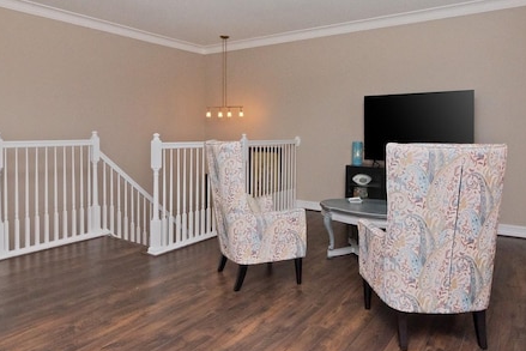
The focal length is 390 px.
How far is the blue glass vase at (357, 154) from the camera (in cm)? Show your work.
Edges: (357, 140), (357, 166)
True span ≈ 34.5 cm
Span in the image = 166 - 140 = 26 px
Depth = focal length · true span / span in the image = 390 · 34.5 / 26 = 517.5 cm
